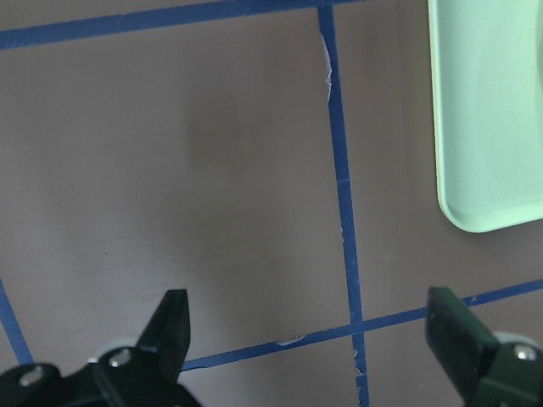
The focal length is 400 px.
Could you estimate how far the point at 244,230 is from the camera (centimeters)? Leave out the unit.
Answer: 27.5
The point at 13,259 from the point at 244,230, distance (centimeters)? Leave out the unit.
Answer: 15.0
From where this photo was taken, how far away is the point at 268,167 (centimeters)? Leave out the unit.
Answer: 26.5
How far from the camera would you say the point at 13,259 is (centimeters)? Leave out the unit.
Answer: 25.6
